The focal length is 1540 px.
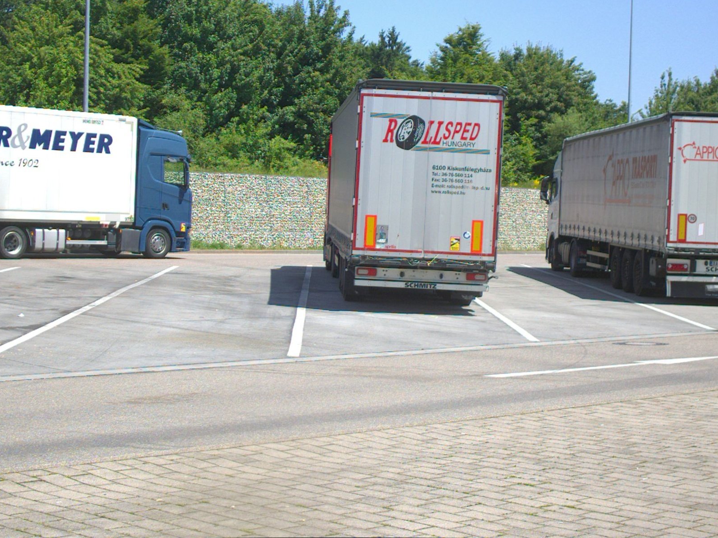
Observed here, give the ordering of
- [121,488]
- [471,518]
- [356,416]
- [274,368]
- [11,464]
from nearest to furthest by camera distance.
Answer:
1. [471,518]
2. [121,488]
3. [11,464]
4. [356,416]
5. [274,368]

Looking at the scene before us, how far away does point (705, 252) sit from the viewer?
32118 millimetres

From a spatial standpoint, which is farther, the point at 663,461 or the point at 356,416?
the point at 356,416

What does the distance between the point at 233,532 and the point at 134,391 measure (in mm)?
7654

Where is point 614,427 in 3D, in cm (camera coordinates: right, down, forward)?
(187, 116, 1135)

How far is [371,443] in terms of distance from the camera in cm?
999

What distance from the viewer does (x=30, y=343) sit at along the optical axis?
1904 centimetres

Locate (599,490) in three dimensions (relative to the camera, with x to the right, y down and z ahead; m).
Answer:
(1.35, 1.24, 8.67)

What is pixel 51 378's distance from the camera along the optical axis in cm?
1599

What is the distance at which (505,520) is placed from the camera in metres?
7.71

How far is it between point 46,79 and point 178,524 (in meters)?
45.3

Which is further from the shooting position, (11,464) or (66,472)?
(11,464)

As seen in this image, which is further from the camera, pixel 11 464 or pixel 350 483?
pixel 11 464

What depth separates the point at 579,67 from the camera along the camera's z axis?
73764 mm

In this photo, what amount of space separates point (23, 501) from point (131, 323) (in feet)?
48.5

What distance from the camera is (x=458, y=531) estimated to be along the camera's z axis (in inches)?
292

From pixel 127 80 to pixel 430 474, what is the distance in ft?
149

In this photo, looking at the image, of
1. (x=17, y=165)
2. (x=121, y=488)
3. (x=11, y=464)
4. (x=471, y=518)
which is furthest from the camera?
(x=17, y=165)

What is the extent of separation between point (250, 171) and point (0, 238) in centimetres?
1559

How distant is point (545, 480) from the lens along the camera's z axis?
8888mm

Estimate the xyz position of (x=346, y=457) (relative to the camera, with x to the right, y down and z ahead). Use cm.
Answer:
(-8, 115, 945)

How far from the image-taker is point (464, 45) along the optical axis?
7073cm

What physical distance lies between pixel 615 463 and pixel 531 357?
9.89 metres
